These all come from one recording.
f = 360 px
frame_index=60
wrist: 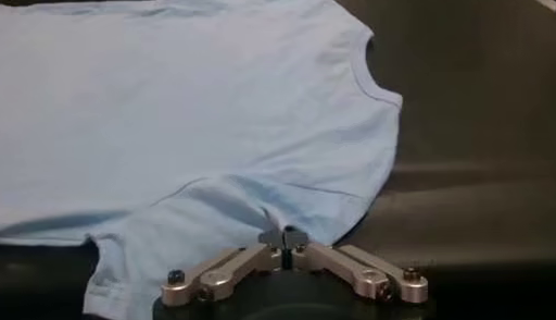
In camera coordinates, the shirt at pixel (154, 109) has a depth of 35.7 cm.
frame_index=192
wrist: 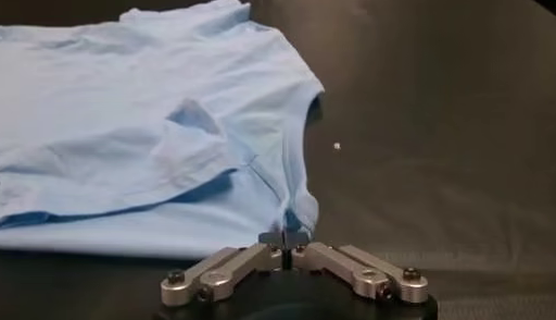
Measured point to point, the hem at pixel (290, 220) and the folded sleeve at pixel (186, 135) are 10.4 cm apart.
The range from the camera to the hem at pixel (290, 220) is 24.8 cm.
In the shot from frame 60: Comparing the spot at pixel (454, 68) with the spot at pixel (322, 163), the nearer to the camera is the spot at pixel (322, 163).
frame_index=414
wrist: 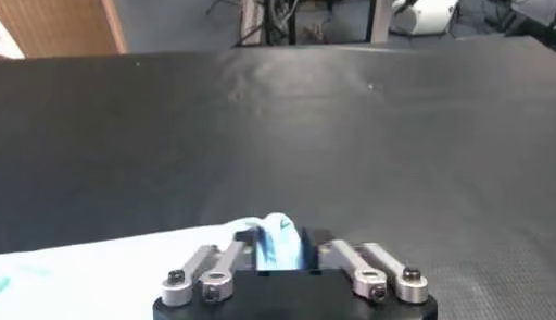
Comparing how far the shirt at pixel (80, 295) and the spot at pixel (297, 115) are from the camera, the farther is the spot at pixel (297, 115).
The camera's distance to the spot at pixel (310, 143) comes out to 31.0 cm.
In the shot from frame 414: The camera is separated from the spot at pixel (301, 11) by 304.2 cm.
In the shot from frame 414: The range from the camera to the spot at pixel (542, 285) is 20.8 cm.
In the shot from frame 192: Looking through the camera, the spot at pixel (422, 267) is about 22.1 cm away.
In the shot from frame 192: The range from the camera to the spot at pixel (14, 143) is 27.6 cm.
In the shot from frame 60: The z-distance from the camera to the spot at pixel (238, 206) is 26.1 cm.
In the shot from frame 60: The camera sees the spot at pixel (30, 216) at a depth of 25.5 cm.
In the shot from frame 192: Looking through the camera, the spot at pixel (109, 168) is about 26.7 cm away.
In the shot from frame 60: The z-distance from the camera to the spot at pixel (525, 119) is 34.0 cm.
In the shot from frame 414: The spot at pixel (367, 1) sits 319.6 cm from the camera.
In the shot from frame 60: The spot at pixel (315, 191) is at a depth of 27.5 cm.
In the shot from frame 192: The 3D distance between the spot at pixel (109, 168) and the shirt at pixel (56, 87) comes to 13.3 cm.
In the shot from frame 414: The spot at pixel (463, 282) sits 21.0 cm from the camera.
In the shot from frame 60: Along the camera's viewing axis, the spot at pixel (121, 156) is 30.8 cm out.
